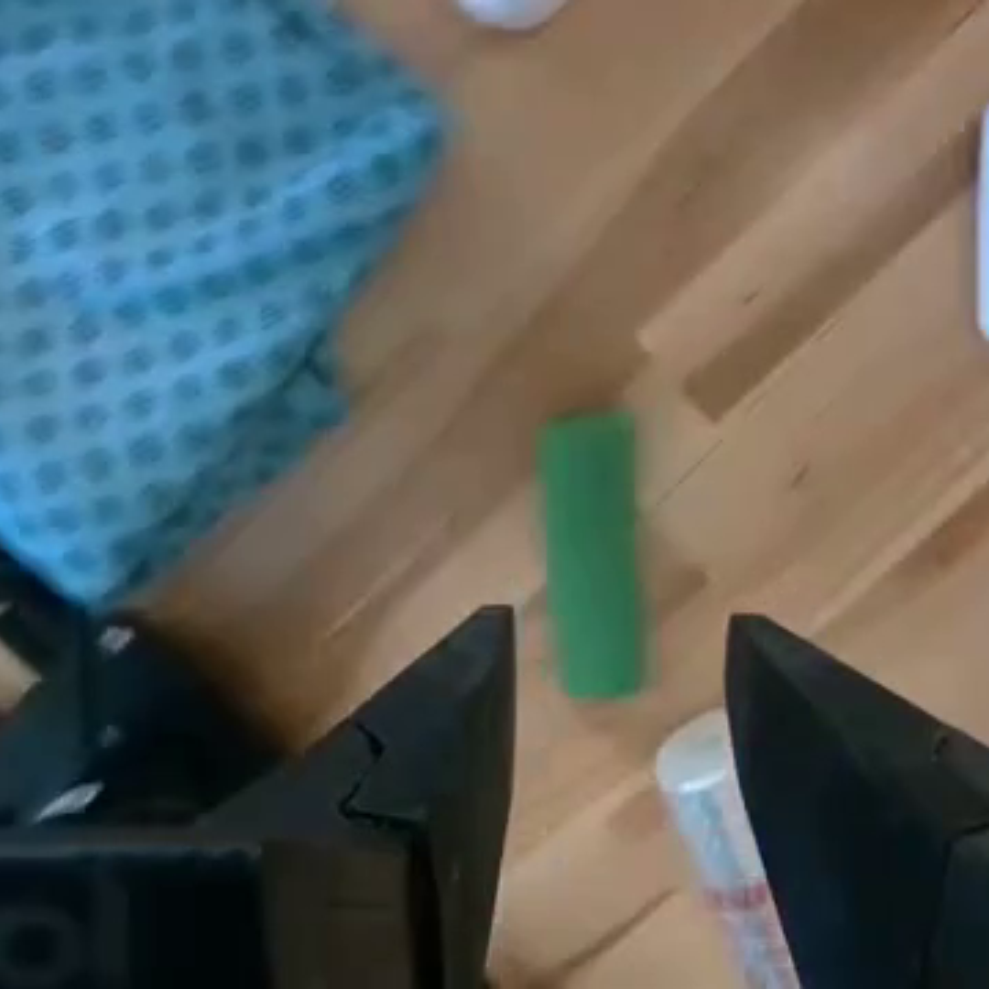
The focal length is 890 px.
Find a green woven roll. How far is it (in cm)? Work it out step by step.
Position in the image: (586, 443)
Edges: (583, 417), (601, 700)
Apparent span = √((601 − 583)² + (700 − 417)²) = 284 px
Actual span ≈ 10.3 cm
Distance from the camera = focal length × actual span ÷ apparent span = 890 × 10.3 ÷ 284 = 32.3 cm
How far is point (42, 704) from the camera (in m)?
0.295
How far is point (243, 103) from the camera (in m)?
0.269
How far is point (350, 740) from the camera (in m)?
0.071
